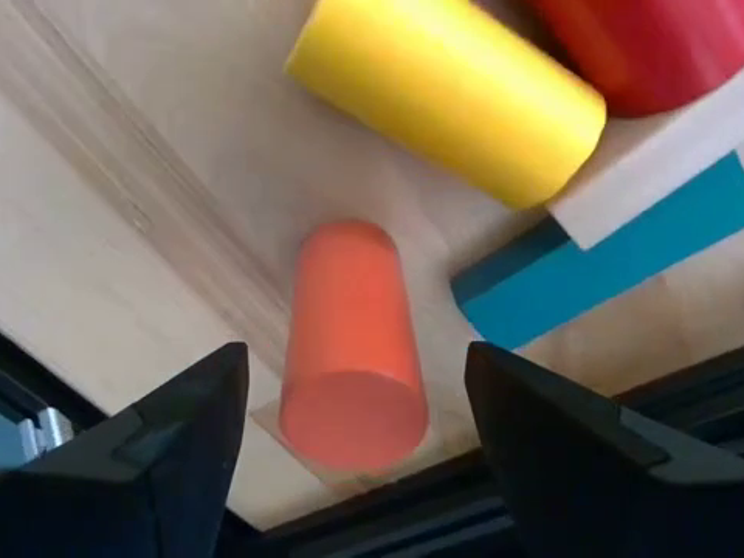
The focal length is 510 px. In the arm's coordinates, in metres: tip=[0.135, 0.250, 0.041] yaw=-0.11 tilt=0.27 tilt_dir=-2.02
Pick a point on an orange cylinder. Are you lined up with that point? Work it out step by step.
Orange cylinder: pixel (351, 349)
Where the gripper would land: (365, 362)
Gap right in the image ~ -0.003 m
Gap up in the image ~ 0.013 m
Image right, in the arm's axes = (cos(yaw), sin(yaw)) = (cos(-0.11), sin(-0.11)) = (0.994, -0.110)
Image up, in the arm's axes = (-sin(yaw), cos(yaw)) = (0.110, 0.994)
Move = gap right * image right + gap up * image up = -0.003 * (0.994, -0.110) + 0.013 * (0.110, 0.994) = (-0.002, 0.013) m
Goal = tip + move = (0.135, 0.250) + (-0.002, 0.013) = (0.133, 0.263) m
Length of the move = sqrt((-0.002)**2 + 0.013**2) = 0.013 m
Lined up (within 0.02 m)? 0.013 < 0.02, so yes
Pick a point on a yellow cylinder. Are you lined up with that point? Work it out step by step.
Yellow cylinder: pixel (453, 78)
Where the gripper would land: (365, 362)
Gap right in the image ~ 0.011 m
Gap up in the image ~ 0.056 m
Image right, in the arm's axes = (cos(yaw), sin(yaw)) = (cos(-0.11), sin(-0.11)) = (0.994, -0.110)
Image up, in the arm's axes = (-sin(yaw), cos(yaw)) = (0.110, 0.994)
Move = gap right * image right + gap up * image up = 0.011 * (0.994, -0.110) + 0.056 * (0.110, 0.994) = (0.017, 0.054) m
Goal = tip + move = (0.135, 0.250) + (0.017, 0.054) = (0.152, 0.304) m
Length of the move = sqrt(0.017**2 + 0.054**2) = 0.057 m
Lined up (within 0.02 m)? 0.057 >= 0.02, so no
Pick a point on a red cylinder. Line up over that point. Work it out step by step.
Red cylinder: pixel (662, 37)
Where the gripper would land: (365, 362)
Gap right in the image ~ 0.046 m
Gap up in the image ~ 0.062 m
Image right, in the arm's axes = (cos(yaw), sin(yaw)) = (cos(-0.11), sin(-0.11)) = (0.994, -0.110)
Image up, in the arm's axes = (-sin(yaw), cos(yaw)) = (0.110, 0.994)
Move = gap right * image right + gap up * image up = 0.046 * (0.994, -0.110) + 0.062 * (0.110, 0.994) = (0.053, 0.057) m
Goal = tip + move = (0.135, 0.250) + (0.053, 0.057) = (0.188, 0.307) m
Length of the move = sqrt(0.053**2 + 0.057**2) = 0.078 m
Lined up already (within 0.02 m)? 0.078 >= 0.02, so no
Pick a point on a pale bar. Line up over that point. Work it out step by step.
Pale bar: pixel (692, 140)
Where the gripper would land: (365, 362)
Gap right in the image ~ 0.057 m
Gap up in the image ~ 0.046 m
Image right, in the arm's axes = (cos(yaw), sin(yaw)) = (cos(-0.11), sin(-0.11)) = (0.994, -0.110)
Image up, in the arm's axes = (-sin(yaw), cos(yaw)) = (0.110, 0.994)
Move = gap right * image right + gap up * image up = 0.057 * (0.994, -0.110) + 0.046 * (0.110, 0.994) = (0.062, 0.039) m
Goal = tip + move = (0.135, 0.250) + (0.062, 0.039) = (0.197, 0.289) m
Length of the move = sqrt(0.062**2 + 0.039**2) = 0.073 m
Lined up already (within 0.02 m)? 0.073 >= 0.02, so no
